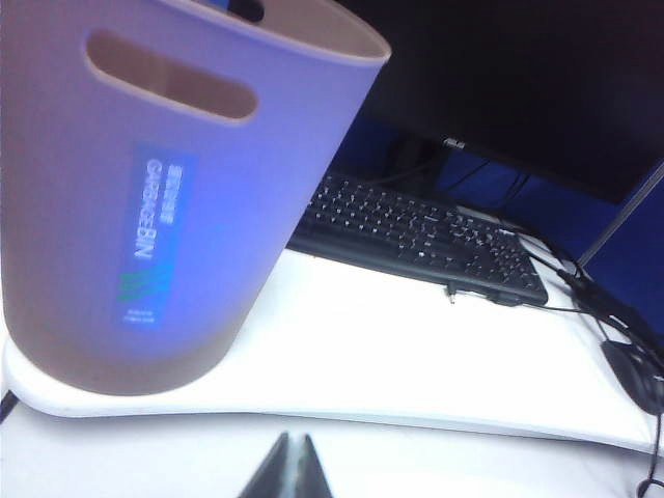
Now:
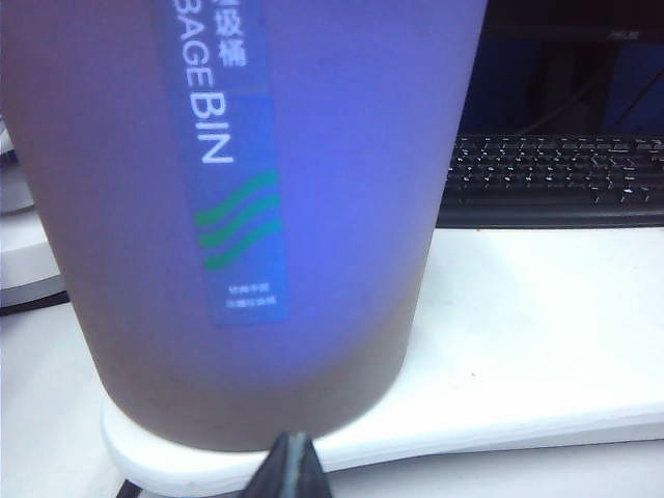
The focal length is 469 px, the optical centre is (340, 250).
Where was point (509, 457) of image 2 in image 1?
[280, 418]
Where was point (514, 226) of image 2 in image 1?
[339, 261]
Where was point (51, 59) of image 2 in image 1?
[59, 185]
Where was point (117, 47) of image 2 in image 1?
[103, 197]
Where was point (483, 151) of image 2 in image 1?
[340, 193]
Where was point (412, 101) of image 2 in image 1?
[257, 244]
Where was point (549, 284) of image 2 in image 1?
[342, 313]
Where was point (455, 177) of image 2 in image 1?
[311, 212]
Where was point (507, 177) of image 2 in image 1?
[347, 222]
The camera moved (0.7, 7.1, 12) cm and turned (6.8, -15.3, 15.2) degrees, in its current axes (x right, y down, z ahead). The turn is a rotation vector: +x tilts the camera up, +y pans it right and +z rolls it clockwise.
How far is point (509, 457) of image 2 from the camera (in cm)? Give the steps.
In image 1: (280, 418)
Lens distortion: small
Corrected for the turn = (280, 418) rotated by (-6.8, 15.3, -15.2) degrees = (462, 480)
Parallax in x = 462 - 509 = -47 px
Pixels from centre = 462 - 340 = 122 px
Depth = (focal length * move right - pixels from centre * move ahead) / parallax = (469 * 0.7 - 122 * 12) / (-47) = (328.3 - 1464) / (-47) = -1135.7 / (-47) = 24.2 cm
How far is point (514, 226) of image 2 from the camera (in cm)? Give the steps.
In image 1: (339, 261)
Lens distortion: small
Corrected for the turn = (339, 261) rotated by (-6.8, 15.3, -15.2) degrees = (477, 301)
Parallax in y = 301 - 226 = 75 px
Pixels from centre = 301 - 250 = 51 px
Depth = (focal length * move down - pixels from centre * move ahead) / parallax = (469 * 7.1 - 51 * 12) / 75 = (3329.9 - 612) / 75 = 2717.9 / 75 = 36.2 cm
